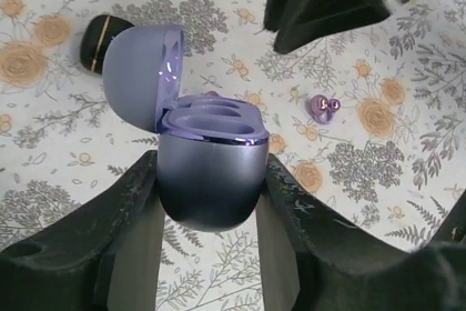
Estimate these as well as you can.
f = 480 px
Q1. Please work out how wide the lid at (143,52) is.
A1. about 1.8 centimeters

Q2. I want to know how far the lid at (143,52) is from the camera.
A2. about 10.9 centimeters

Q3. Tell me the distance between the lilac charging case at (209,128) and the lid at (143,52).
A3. about 2.3 centimeters

